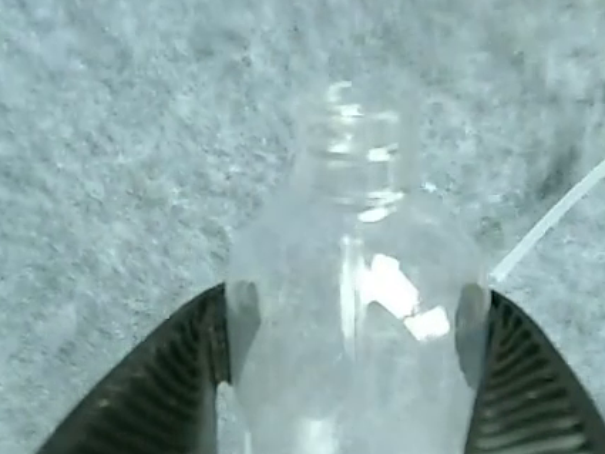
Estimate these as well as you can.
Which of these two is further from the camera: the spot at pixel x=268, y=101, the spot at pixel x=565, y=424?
spot at pixel x=268, y=101
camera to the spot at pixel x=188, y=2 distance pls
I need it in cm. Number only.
15.6
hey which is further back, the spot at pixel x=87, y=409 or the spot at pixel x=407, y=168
spot at pixel x=407, y=168
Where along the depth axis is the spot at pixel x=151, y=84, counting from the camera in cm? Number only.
16.3
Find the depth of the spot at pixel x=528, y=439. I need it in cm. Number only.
9.1
